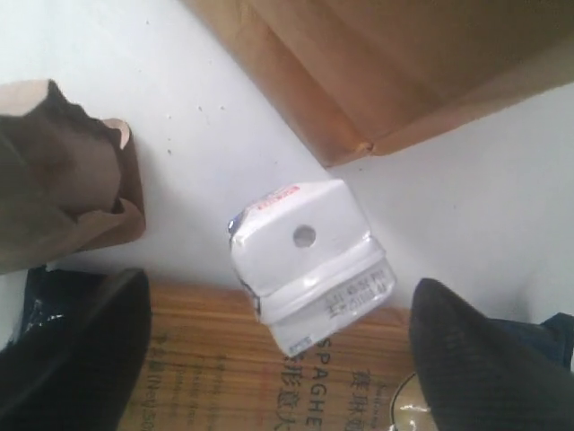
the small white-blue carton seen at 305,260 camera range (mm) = 142
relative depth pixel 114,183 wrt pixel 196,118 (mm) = -44
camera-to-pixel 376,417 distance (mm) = 219
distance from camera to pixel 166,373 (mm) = 209
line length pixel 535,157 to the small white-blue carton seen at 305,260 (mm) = 196
